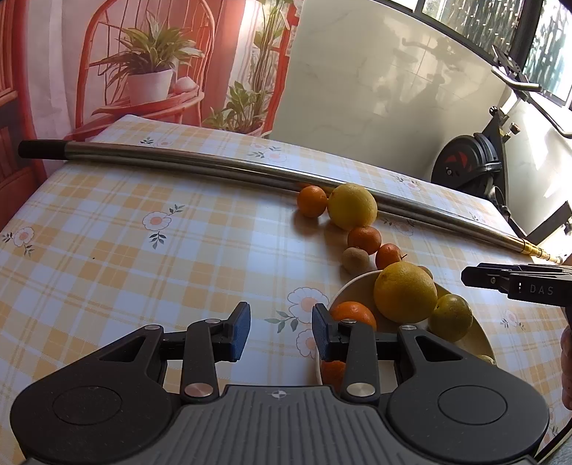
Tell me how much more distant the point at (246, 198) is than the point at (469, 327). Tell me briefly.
It's 12.2 cm farther away.

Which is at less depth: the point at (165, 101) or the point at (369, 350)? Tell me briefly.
The point at (369, 350) is closer.

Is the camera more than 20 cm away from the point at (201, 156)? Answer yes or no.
Yes

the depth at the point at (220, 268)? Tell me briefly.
I'd say 24.5 cm.

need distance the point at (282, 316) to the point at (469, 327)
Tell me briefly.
My estimate is 18.0 cm.

